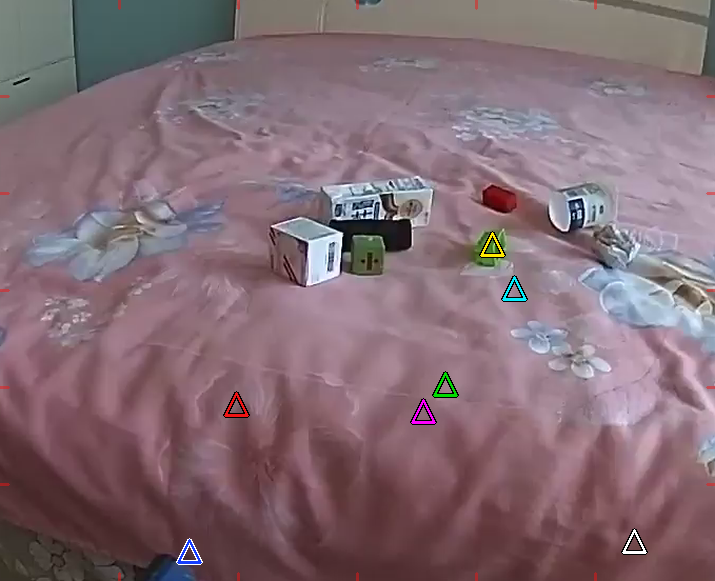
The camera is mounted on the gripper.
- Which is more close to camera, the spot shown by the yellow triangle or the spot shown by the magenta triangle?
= spot shown by the magenta triangle
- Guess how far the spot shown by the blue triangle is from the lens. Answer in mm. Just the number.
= 464
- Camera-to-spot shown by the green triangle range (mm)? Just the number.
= 466
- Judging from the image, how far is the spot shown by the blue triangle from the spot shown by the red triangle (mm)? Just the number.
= 124
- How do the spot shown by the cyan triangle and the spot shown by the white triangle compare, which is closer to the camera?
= spot shown by the white triangle
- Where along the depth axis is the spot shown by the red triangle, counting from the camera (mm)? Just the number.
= 468
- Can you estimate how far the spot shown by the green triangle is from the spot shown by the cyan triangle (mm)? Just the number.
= 164
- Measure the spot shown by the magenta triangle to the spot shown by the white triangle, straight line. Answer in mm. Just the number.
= 174
